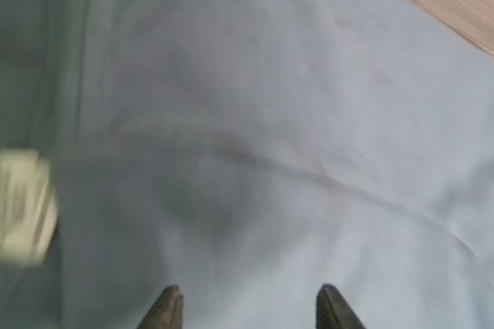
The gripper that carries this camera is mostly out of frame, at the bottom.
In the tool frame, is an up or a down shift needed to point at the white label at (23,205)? Up.
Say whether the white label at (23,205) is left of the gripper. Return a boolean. True
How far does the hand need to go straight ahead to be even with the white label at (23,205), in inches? About 0.5 in.
